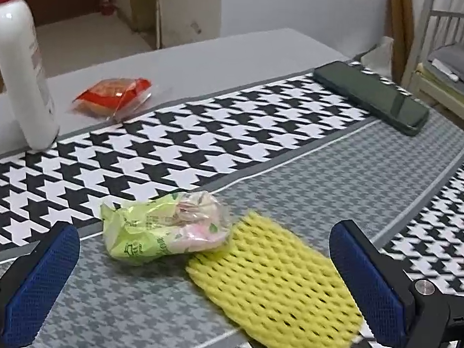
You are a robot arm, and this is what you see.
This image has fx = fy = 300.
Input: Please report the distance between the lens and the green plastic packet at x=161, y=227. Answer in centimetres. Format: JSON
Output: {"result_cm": 17.0}
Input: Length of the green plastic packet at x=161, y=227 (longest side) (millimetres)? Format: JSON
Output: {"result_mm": 80}
